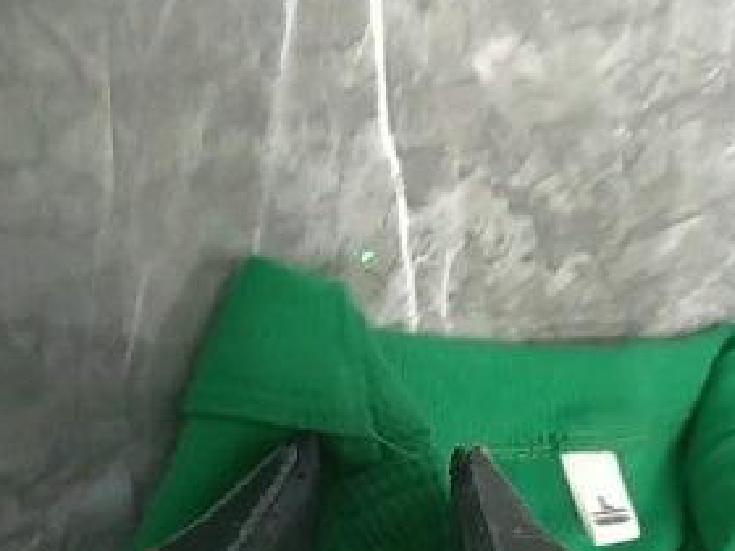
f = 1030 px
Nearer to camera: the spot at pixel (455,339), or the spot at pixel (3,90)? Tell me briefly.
Should be the spot at pixel (3,90).
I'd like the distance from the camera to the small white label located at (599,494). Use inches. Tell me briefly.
Close to 7.8 inches.
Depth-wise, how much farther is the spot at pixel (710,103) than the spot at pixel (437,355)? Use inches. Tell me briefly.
Around 2.2 inches, I think.
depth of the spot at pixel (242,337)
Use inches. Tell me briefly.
About 5.7 inches from the camera.
